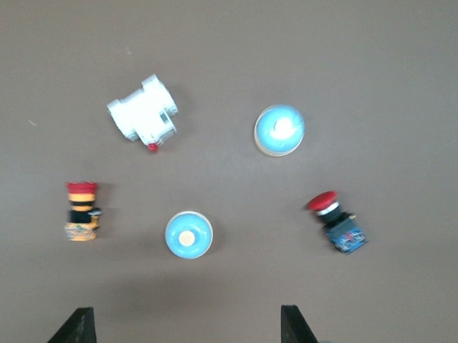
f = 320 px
In image terms, the vertical direction the white breaker must move to reach the red-capped button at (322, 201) is down.
Since the red-capped button won't move, the white breaker must go to the right in the image to meet it.
